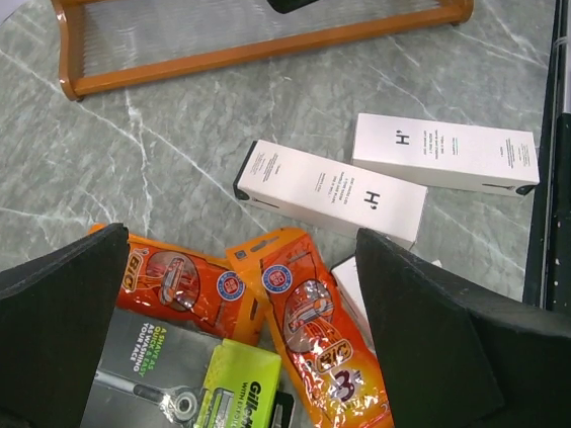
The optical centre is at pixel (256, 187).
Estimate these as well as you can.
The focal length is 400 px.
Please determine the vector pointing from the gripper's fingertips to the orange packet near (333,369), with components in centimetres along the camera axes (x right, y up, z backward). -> (6.5, -12.3, -15.4)
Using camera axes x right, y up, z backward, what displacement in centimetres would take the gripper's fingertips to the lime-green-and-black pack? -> (-6.0, -11.6, -13.1)
